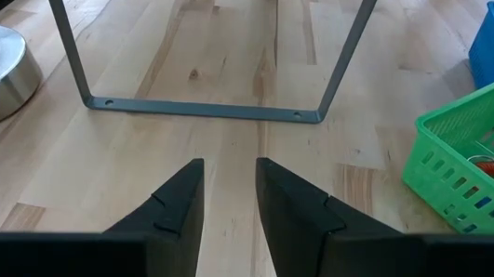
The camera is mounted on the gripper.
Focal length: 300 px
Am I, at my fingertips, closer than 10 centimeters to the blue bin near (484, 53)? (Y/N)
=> N
